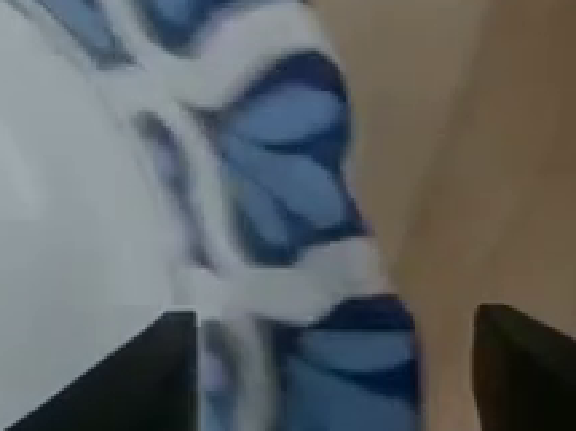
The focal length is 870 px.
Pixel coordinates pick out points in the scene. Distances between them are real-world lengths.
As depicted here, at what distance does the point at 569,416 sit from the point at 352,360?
22 mm

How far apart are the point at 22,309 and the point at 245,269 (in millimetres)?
50

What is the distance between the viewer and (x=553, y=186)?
0.442 ft

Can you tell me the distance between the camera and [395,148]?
133 millimetres

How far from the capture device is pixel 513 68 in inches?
5.25

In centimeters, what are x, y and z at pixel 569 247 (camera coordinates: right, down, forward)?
(4.3, 0.5, 13.6)

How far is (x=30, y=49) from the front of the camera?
0.127 metres

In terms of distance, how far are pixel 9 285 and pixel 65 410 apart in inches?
2.30

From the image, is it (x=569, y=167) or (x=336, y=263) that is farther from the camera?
(x=569, y=167)

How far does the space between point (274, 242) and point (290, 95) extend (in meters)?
0.015

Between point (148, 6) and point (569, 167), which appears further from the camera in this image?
point (569, 167)

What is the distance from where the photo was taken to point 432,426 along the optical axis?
13.6 cm

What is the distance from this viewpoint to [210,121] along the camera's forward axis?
0.308ft

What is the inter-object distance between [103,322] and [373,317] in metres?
0.056

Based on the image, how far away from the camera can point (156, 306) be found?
5.20 inches

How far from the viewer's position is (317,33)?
0.090 meters

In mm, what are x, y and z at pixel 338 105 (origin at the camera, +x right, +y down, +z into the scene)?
(5, -11, 90)

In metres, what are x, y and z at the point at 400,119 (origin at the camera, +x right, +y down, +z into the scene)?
(0.017, -0.015, 0.133)

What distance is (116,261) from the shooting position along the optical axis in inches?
5.15

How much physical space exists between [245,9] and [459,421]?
0.079 meters

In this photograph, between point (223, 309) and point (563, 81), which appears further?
point (563, 81)
